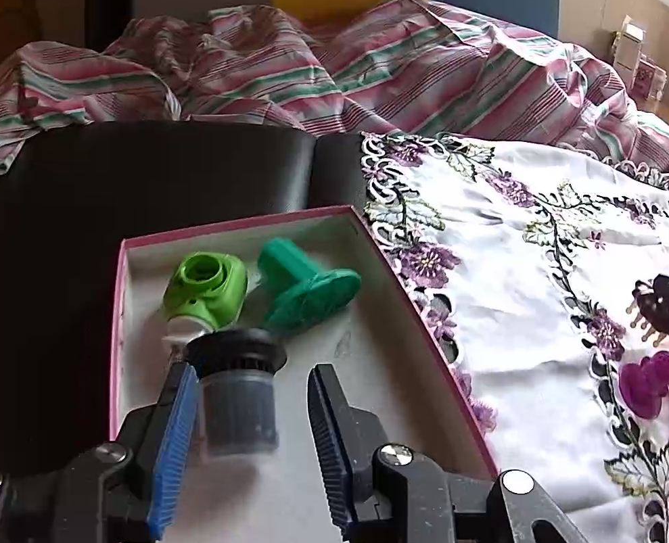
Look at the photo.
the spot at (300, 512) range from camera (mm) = 193
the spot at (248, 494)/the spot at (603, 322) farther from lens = spot at (603, 322)
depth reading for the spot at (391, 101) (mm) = 679
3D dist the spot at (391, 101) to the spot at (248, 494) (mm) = 653
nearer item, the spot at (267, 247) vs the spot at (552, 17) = spot at (267, 247)
